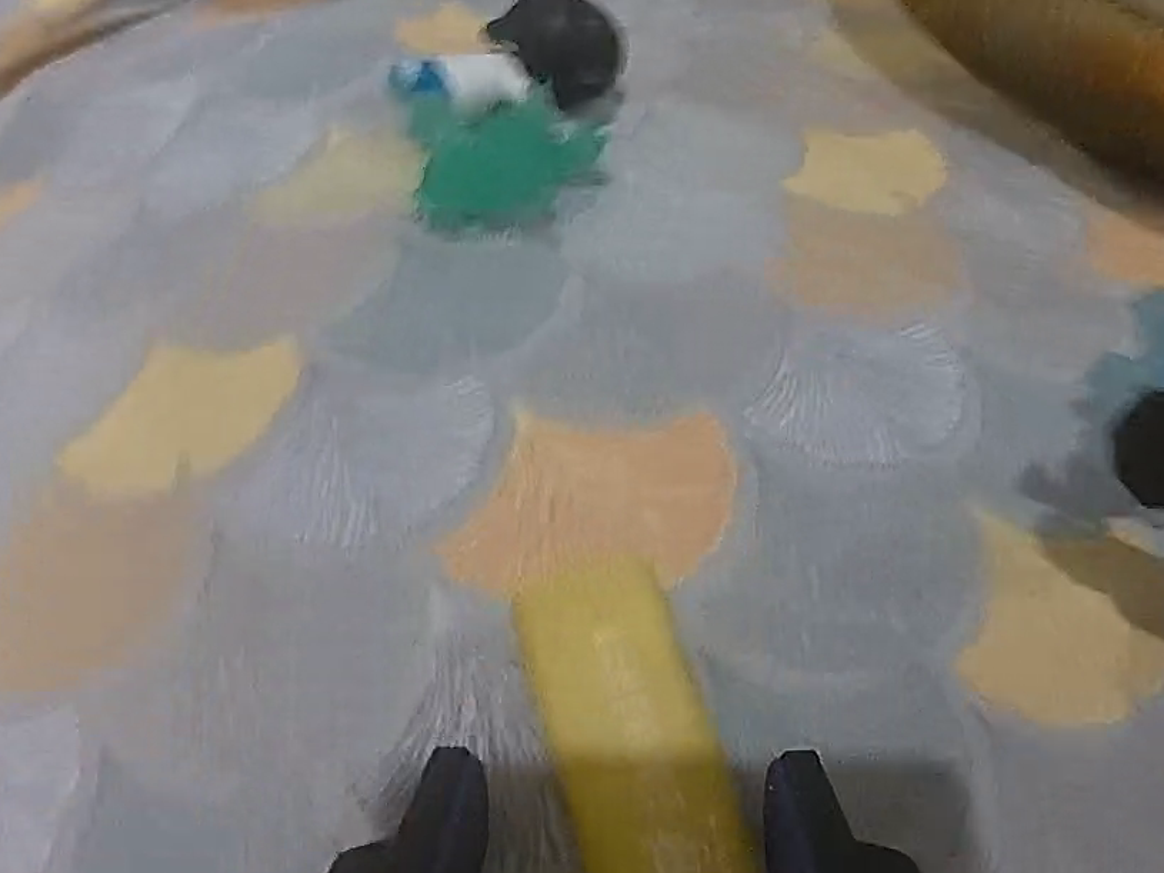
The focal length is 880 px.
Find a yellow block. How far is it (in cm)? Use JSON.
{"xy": [670, 855], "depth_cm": 11.3}
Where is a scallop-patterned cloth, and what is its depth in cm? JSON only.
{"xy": [59, 500], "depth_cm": 15.3}
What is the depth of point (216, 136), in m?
0.222
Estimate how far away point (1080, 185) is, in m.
0.235
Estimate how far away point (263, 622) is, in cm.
14.1
